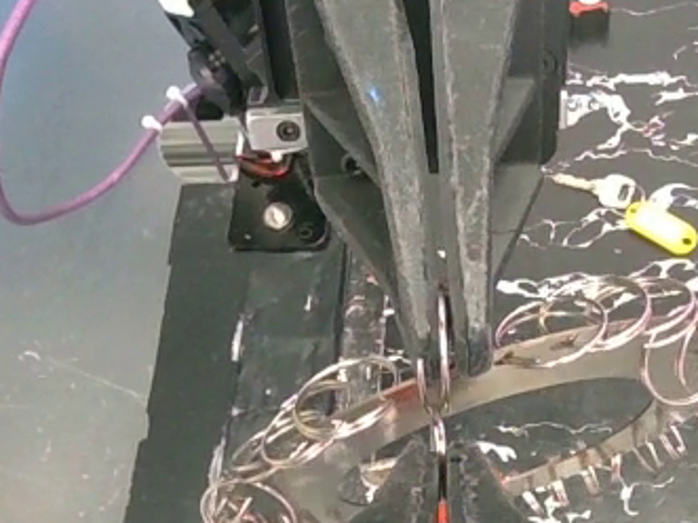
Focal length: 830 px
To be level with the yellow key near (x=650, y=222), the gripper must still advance 32cm.
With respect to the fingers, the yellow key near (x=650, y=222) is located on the right.
